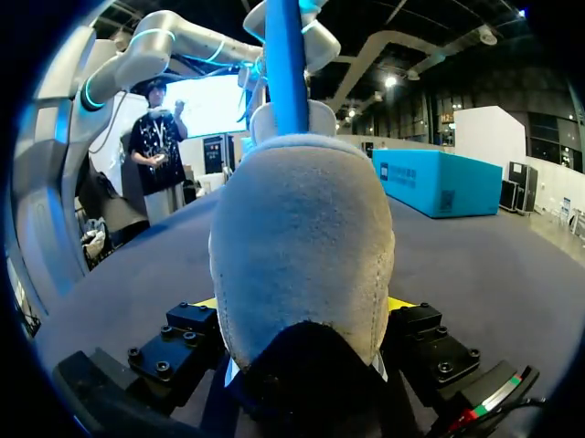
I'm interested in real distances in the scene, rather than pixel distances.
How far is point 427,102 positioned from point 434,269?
6.990 metres

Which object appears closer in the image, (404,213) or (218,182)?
(404,213)

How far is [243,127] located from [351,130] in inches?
223.39

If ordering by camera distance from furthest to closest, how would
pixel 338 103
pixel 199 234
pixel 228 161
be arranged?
pixel 338 103 > pixel 228 161 > pixel 199 234

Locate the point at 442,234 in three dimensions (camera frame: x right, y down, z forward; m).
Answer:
(0.237, 0.017, 0.270)

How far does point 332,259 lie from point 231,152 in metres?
4.578

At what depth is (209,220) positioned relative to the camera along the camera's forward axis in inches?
15.12

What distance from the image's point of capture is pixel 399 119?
5518 mm

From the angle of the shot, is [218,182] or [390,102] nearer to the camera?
[218,182]

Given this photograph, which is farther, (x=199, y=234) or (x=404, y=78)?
(x=404, y=78)

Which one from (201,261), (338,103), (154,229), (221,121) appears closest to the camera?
(201,261)

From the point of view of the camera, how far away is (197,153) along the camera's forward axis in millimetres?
3963

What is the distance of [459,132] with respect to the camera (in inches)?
143.08

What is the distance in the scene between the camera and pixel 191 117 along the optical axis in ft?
4.664

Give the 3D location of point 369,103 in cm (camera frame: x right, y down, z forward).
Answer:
(236.5, -443.6, 575.9)

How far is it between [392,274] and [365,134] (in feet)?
23.305

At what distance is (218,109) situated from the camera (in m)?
1.492

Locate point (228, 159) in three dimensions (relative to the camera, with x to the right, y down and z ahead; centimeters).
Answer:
(-174.4, -147.6, 393.1)

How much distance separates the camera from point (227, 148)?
3.960 metres

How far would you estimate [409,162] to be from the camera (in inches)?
15.89

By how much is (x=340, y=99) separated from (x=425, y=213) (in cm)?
711.3

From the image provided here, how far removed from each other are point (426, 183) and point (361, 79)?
706.5 cm

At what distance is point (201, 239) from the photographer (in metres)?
0.289
